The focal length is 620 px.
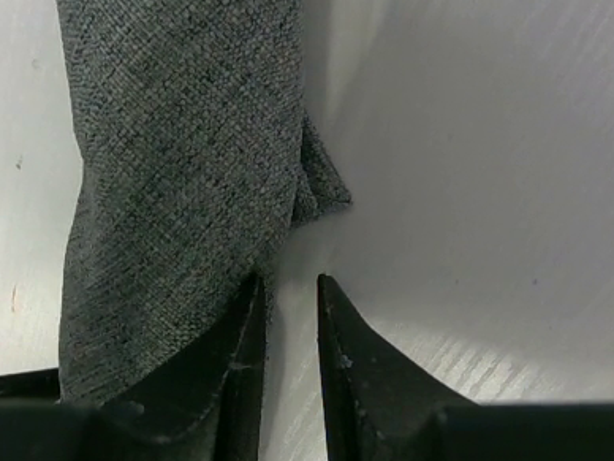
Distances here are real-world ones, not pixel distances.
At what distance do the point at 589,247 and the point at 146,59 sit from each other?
3.81 inches

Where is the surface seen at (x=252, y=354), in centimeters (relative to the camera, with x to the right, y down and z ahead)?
(-0.8, 1.8, 9.4)

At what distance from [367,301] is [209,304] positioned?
0.124ft

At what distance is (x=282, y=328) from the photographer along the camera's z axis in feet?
0.55

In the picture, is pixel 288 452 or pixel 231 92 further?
pixel 288 452

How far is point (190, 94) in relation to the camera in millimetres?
128

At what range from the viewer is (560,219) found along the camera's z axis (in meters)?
0.12

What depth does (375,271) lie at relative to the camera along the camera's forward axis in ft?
0.48

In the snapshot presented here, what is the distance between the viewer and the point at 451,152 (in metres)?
0.13

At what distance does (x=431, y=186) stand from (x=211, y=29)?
0.184 feet

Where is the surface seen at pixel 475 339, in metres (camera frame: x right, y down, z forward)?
(0.038, 0.024, 0.142)

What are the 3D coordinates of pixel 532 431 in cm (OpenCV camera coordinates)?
(1.2, 1.1, 3.4)

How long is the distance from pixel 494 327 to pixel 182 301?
70mm

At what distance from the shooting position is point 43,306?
8.36 inches

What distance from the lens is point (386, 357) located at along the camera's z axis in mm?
92

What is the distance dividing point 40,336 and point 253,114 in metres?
0.14

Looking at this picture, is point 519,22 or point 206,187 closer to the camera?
point 519,22

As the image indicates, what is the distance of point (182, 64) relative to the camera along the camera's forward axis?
0.12 metres

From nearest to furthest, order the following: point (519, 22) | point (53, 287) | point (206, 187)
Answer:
point (519, 22), point (206, 187), point (53, 287)

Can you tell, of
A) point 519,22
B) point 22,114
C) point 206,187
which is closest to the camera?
point 519,22

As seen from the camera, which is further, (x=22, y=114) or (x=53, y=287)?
(x=53, y=287)

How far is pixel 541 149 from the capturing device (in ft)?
0.39
